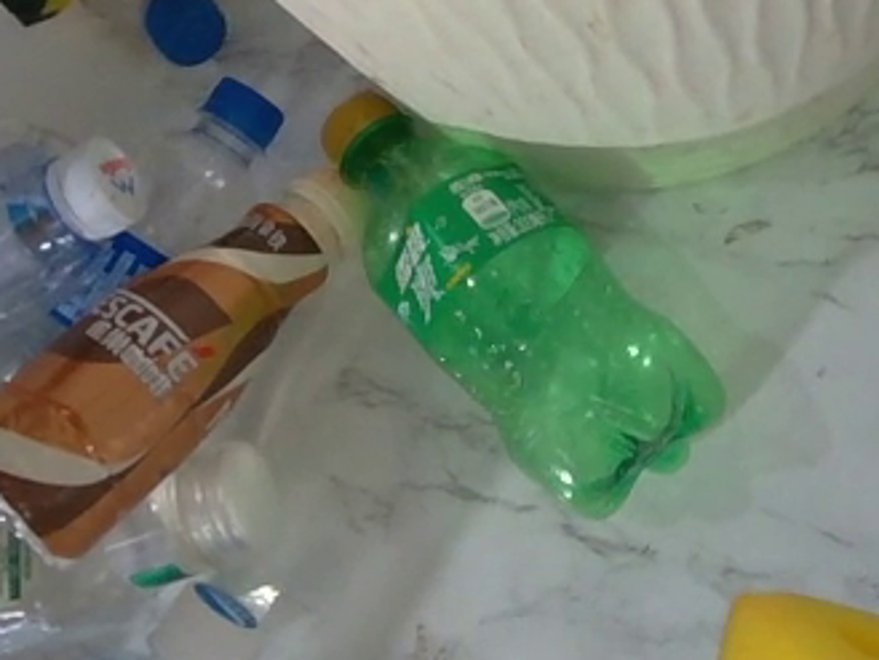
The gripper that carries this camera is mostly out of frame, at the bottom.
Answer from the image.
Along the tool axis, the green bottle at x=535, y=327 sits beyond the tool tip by 19.5 centimeters.
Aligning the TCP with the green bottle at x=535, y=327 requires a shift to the right.
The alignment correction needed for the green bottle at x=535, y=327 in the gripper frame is 6.3 centimeters right and 7.7 centimeters down.
